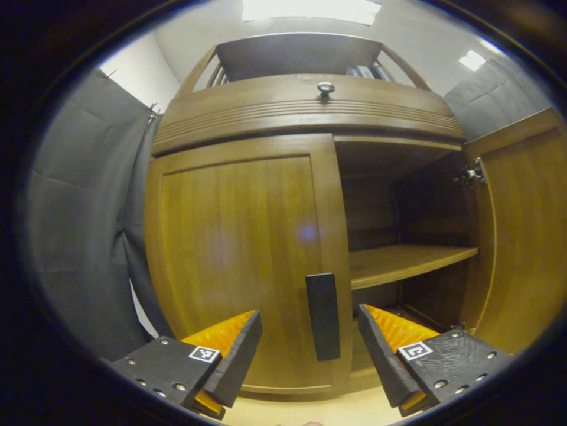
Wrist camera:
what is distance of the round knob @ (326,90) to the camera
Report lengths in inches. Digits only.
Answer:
8.6
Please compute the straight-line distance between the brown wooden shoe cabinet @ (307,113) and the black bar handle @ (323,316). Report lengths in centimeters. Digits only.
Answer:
29.1
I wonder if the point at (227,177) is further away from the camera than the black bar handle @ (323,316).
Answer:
yep
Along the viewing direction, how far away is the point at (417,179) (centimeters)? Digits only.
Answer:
40.6
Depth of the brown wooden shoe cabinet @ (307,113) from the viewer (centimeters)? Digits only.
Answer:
22.2
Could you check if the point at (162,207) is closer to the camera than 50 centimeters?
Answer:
yep
